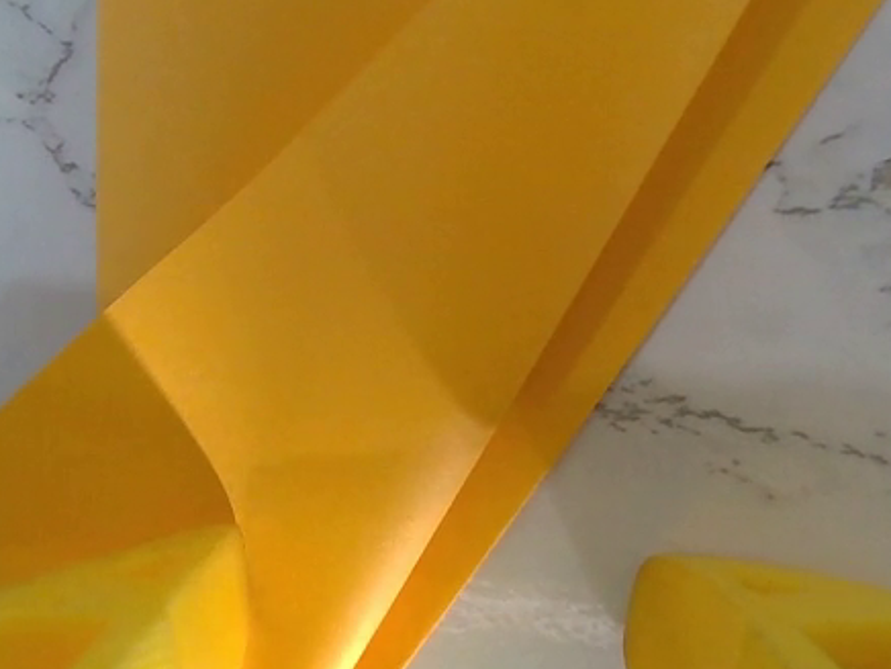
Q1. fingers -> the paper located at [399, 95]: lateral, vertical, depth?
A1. left: 0.7 centimetres, then up: 5.2 centimetres, then forward: 1.3 centimetres

